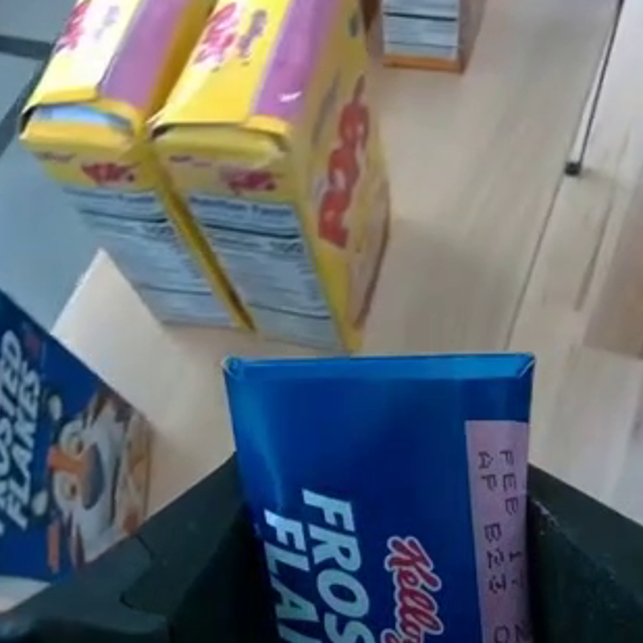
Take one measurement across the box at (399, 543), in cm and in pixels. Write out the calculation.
True span ≈ 3.2 cm
Edge pixels: (262, 545), (524, 543)
Apparent span = √((524 - 262)² + (545 - 543)²) = 262 px
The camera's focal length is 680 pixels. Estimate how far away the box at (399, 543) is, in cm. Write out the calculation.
Distance = focal length × true span / apparent span = 680 × 3.2 / 262 = 8.3 cm
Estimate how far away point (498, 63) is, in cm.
33.3
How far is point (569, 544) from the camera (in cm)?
7.4
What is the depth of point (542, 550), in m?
0.080
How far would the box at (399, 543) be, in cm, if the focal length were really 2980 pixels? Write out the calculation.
Distance = focal length × true span / apparent span = 2980 × 3.2 / 262 = 36.4 cm
